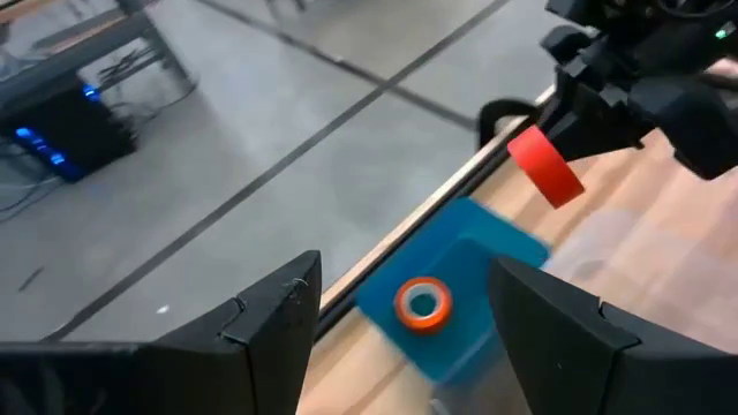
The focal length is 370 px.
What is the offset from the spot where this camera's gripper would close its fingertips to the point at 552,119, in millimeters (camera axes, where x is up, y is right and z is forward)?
(92, 135, 186)

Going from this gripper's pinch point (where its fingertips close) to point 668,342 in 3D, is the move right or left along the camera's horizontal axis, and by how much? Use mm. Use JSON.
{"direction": "right", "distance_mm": 38}

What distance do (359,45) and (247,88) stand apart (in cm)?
84.4

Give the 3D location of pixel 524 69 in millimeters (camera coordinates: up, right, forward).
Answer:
(792, 857, 2080)

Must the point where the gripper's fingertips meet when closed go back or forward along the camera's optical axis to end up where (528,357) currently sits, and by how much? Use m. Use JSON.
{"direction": "back", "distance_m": 0.026}

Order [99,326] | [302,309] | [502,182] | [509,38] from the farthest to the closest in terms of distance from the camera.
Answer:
1. [509,38]
2. [99,326]
3. [502,182]
4. [302,309]

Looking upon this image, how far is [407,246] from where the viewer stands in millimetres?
424

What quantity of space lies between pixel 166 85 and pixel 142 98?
7.75 inches

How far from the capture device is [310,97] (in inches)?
93.19

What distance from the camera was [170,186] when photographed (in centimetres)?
212.8

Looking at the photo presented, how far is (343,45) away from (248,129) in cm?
96.8

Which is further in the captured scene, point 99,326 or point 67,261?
point 67,261

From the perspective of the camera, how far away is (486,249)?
1.554 feet

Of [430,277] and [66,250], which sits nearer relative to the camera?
[430,277]

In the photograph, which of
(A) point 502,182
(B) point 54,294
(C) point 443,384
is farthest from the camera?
(B) point 54,294

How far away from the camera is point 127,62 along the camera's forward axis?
8.924 ft

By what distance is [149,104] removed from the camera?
2700mm

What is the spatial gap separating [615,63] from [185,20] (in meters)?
4.268

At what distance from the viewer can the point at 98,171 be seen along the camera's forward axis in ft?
7.807

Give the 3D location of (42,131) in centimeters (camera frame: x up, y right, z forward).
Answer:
(45.9, -191.3, 214.4)

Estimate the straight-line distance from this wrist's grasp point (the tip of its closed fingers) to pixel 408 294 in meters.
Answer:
0.336

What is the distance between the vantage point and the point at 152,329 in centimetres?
154.8

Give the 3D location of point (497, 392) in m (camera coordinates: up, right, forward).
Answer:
(-0.185, 0.128, 0.377)

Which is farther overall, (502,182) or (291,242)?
(291,242)

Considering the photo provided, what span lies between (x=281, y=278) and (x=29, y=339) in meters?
2.254

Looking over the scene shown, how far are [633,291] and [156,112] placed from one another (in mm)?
2994

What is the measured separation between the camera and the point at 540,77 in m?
2.008
